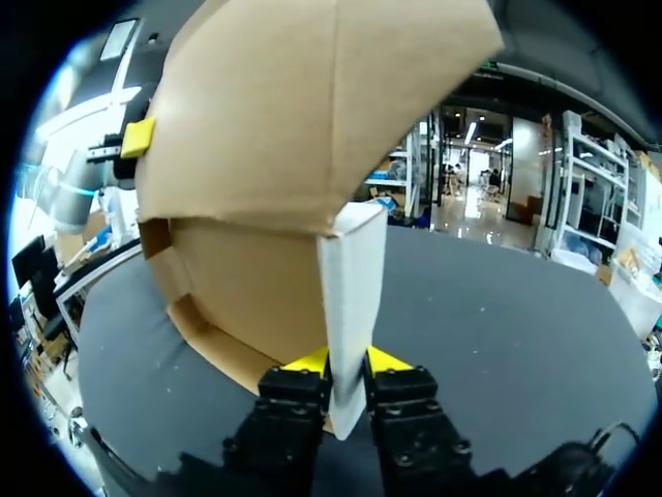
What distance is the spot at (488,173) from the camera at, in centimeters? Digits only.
452.7
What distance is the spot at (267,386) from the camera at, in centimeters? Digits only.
6.9
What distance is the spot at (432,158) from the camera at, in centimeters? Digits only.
208.6
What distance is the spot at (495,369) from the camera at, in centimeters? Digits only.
14.4
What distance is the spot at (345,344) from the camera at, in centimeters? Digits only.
7.7
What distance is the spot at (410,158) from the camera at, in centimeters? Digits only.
220.3
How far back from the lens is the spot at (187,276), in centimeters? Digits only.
17.9
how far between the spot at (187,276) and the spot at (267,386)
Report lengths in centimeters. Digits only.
17.5
